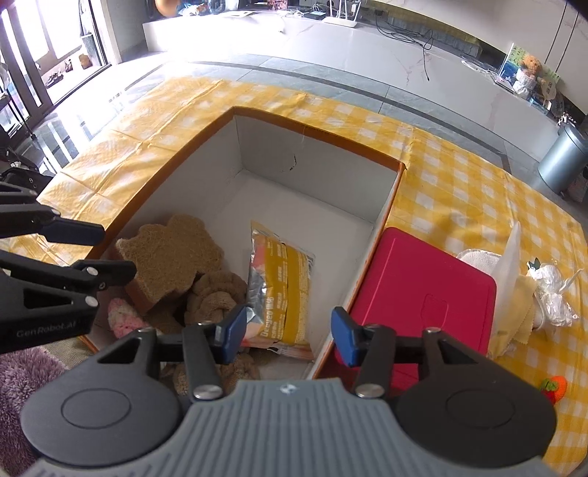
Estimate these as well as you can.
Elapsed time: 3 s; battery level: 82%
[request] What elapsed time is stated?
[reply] 3 s
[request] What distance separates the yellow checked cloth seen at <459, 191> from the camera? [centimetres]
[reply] 39.6
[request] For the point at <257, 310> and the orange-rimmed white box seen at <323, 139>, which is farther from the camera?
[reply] orange-rimmed white box seen at <323, 139>
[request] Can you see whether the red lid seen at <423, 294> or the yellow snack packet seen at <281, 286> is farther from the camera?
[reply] yellow snack packet
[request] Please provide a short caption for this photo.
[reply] Robot gripper above an open box
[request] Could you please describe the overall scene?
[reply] A black gripper is positioned over a table covered with a yellow and white checked cloth. An open box with a white interior holds soft brown items and a plastic packet, and a red, flat object rests beside it. Several small items lie on the right side of the table, and a pale counter is visible in the background.
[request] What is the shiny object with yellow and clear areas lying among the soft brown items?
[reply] A plastic packet
